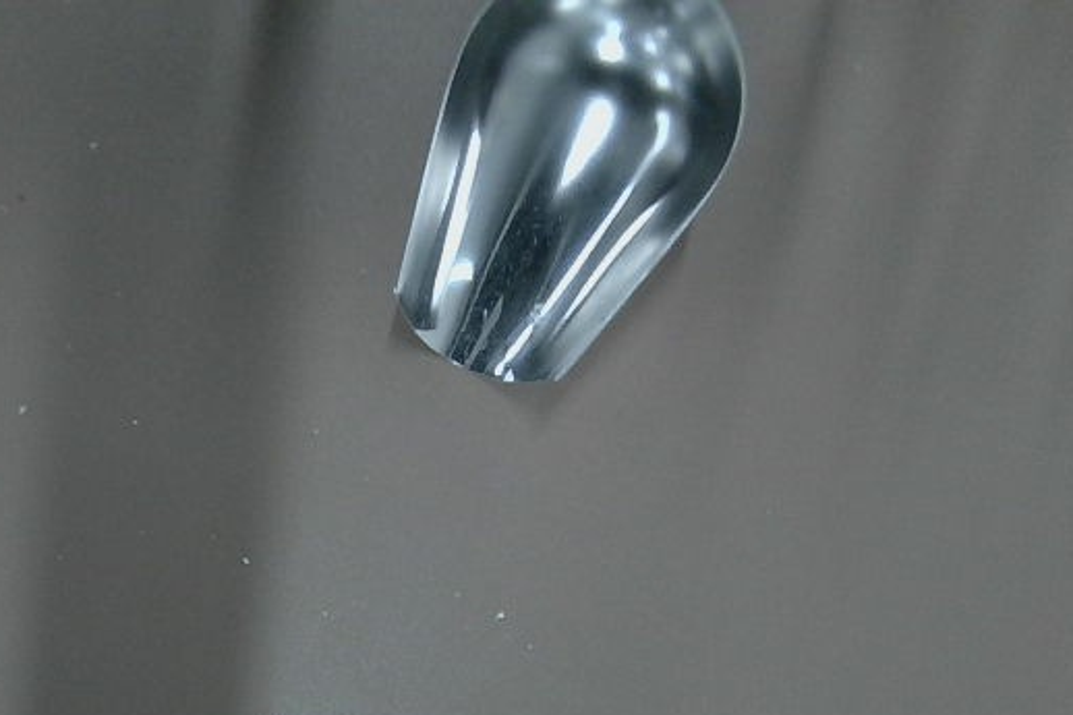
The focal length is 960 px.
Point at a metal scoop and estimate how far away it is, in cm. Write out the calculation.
Location: (593, 112)
Opposite edges: (433, 142), (694, 214)
Apparent size = √((694 − 433)² + (214 − 142)²) = 271 px
Real size ≈ 9.3 cm
Distance from the camera = focal length × real size / apparent size = 960 × 9.3 / 271 = 32.9 cm
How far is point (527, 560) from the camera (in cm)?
37.5
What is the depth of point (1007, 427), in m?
0.368
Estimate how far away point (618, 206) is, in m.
0.332
